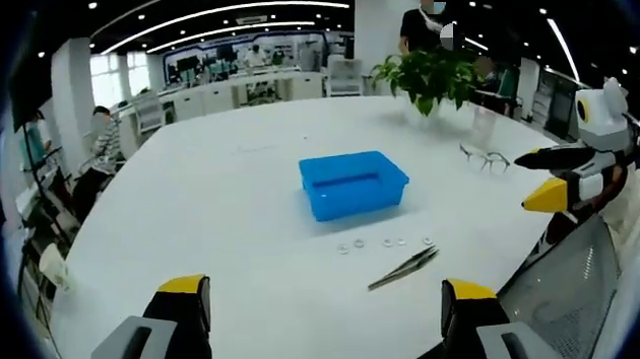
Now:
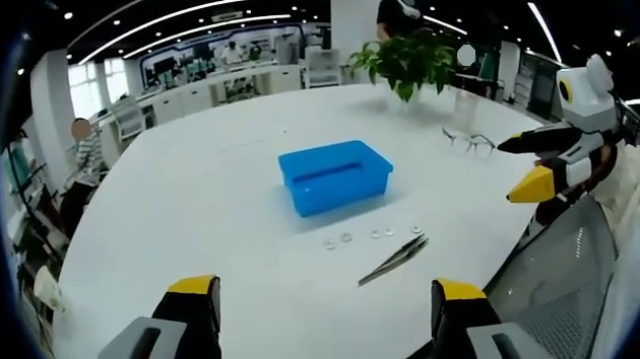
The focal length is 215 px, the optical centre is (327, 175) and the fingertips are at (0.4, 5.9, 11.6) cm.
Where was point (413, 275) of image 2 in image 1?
[422, 284]
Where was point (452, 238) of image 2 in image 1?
[464, 252]
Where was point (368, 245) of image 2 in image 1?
[380, 253]
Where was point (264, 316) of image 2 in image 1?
[272, 315]
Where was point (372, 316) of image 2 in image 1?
[379, 321]
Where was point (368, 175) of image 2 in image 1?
[384, 186]
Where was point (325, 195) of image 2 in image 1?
[342, 202]
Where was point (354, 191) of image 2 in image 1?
[370, 200]
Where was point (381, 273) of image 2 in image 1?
[391, 280]
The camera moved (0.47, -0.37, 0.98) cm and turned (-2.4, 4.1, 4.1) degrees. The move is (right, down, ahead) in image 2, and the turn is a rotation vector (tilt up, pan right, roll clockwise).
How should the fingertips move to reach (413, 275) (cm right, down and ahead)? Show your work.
Same point in image 1: (422, 284)
Lens distortion: too large to triangulate
Depth by eye ≈ 22.9 cm
Right of the camera ≈ 10.6 cm
Down from the camera ≈ 12.3 cm
Offset = (right, down, depth) - fingertips = (10.6, 12.3, 22.9) - (0.4, 5.9, 11.6) = (10.2, 6.4, 11.3) cm
Would the fingertips close on that exact spot? no
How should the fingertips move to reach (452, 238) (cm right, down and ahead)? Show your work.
Same point in image 1: (464, 252)
Lens distortion: too large to triangulate
Depth by eye ≈ 26.9 cm
Right of the camera ≈ 18.4 cm
Down from the camera ≈ 9.4 cm
Offset = (right, down, depth) - fingertips = (18.4, 9.4, 26.9) - (0.4, 5.9, 11.6) = (18.0, 3.5, 15.3) cm
Would the fingertips close on that exact spot? no
